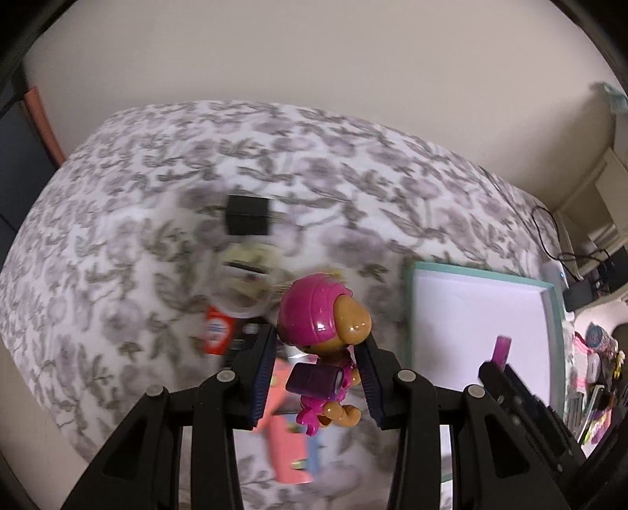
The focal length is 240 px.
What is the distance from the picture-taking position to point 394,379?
7.3cm

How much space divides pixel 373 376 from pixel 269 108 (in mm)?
497

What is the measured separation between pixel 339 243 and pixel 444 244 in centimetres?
14.3

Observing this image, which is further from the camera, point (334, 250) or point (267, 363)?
point (334, 250)

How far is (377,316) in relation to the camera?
0.239 m

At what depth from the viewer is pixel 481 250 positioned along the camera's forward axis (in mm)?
288

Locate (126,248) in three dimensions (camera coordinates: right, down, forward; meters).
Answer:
(-0.245, -0.028, 0.247)

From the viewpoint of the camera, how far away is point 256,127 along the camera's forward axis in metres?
0.366

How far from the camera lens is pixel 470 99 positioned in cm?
29.7

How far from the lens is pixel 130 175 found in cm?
30.7

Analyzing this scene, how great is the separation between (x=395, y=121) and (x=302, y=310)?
46.1cm

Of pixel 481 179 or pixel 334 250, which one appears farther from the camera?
pixel 481 179

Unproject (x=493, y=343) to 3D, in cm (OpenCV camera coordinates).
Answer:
(22.3, 9.2, 22.7)

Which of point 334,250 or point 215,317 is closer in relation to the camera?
point 215,317

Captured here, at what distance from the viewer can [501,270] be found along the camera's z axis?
0.277m

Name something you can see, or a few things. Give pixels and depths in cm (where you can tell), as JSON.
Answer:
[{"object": "floral bedspread", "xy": [157, 176], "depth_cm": 30.6}, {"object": "orange packet", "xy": [218, 329], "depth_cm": 20.2}, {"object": "toy dog", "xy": [324, 313], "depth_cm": 9.5}, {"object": "lighter", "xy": [502, 348], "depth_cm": 13.5}, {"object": "black cube", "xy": [249, 219], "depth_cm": 24.3}, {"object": "box", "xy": [546, 298]}]

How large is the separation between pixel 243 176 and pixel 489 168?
0.509 meters

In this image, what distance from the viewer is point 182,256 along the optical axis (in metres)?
0.250
